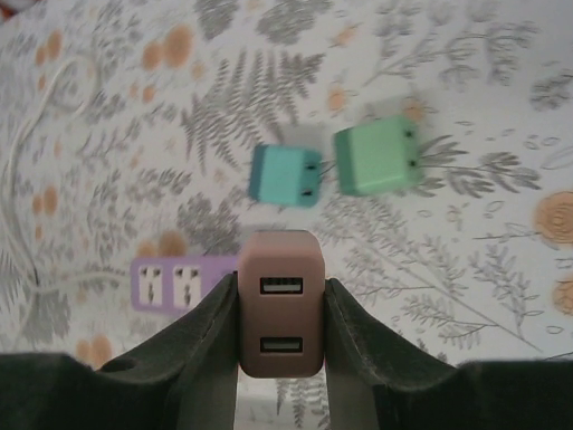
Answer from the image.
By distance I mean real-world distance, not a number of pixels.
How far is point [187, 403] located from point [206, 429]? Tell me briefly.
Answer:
Roughly 18 mm in a straight line.
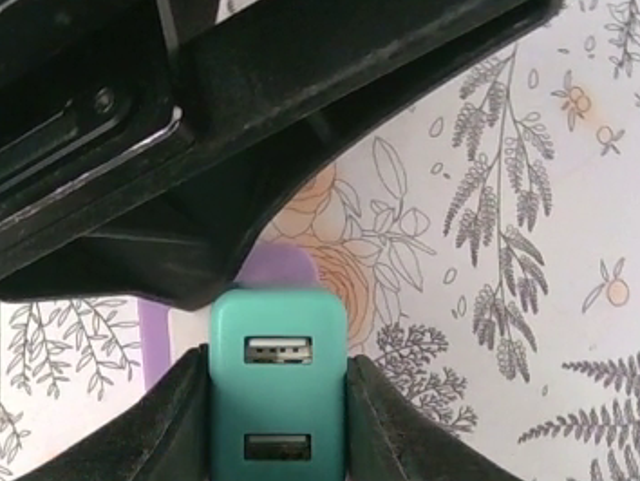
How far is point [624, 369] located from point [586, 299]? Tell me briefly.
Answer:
Roughly 27 mm in a straight line.
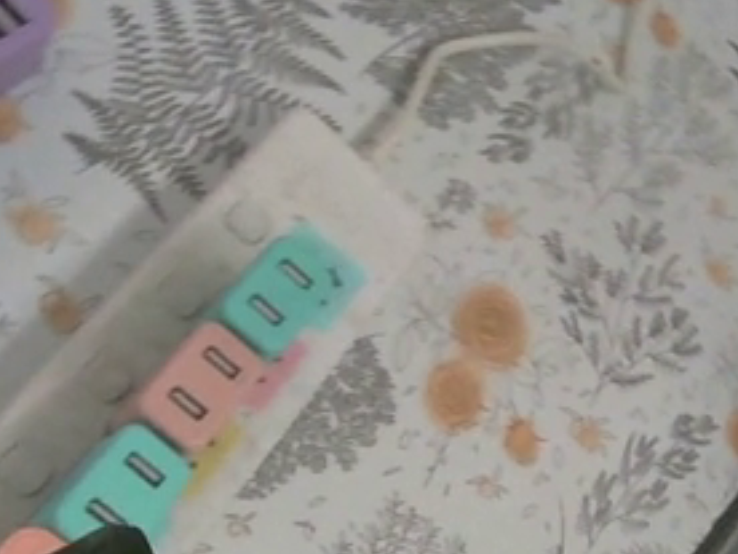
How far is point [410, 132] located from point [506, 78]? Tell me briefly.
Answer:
Roughly 71 mm in a straight line.
